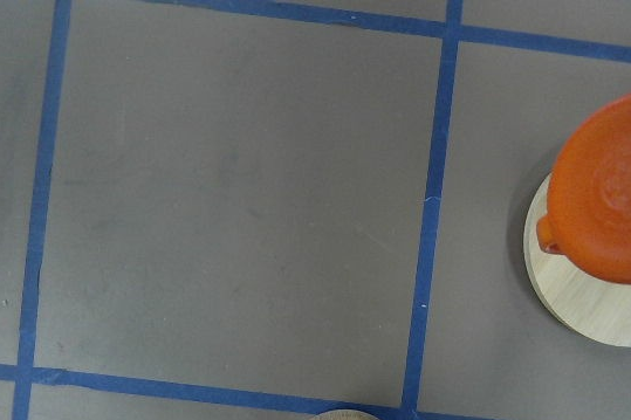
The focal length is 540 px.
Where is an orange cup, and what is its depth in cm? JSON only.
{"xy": [616, 219], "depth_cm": 18.6}
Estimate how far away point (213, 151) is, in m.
0.330
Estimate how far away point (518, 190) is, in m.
0.333
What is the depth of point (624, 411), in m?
0.337
